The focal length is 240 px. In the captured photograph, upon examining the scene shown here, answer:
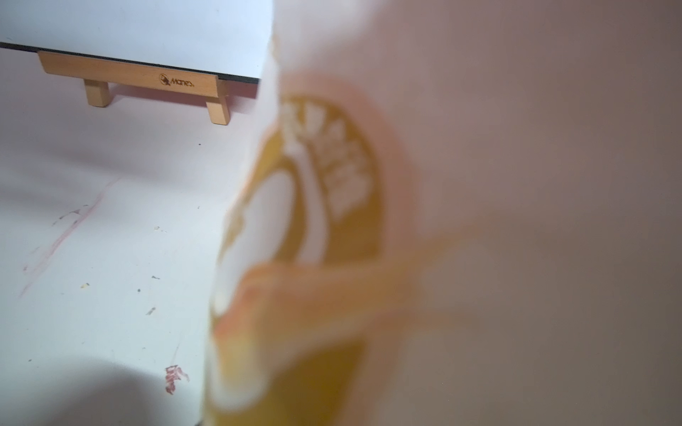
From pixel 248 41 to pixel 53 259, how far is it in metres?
0.249

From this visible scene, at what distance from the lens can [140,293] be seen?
185 millimetres

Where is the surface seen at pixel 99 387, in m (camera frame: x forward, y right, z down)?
(0.153, -0.152, 0.107)

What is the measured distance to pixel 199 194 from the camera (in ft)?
0.783

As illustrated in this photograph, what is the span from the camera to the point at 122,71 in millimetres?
250

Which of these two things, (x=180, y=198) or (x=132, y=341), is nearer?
(x=132, y=341)

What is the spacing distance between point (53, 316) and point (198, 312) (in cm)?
10.1

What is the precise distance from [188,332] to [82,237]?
13.2cm

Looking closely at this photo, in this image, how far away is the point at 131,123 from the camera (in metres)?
0.287

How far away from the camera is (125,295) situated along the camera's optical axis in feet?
0.602

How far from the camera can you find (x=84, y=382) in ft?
0.504

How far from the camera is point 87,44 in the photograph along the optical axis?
0.259 m

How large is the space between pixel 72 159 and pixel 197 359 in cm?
24.8

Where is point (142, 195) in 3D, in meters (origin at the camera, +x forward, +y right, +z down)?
(0.233, -0.190, -0.012)

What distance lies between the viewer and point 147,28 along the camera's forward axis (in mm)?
247

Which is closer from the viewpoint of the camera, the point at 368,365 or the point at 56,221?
the point at 368,365

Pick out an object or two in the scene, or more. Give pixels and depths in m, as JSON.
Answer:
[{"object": "wooden stand", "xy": [128, 73], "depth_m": 0.250}]

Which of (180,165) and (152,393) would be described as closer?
(152,393)
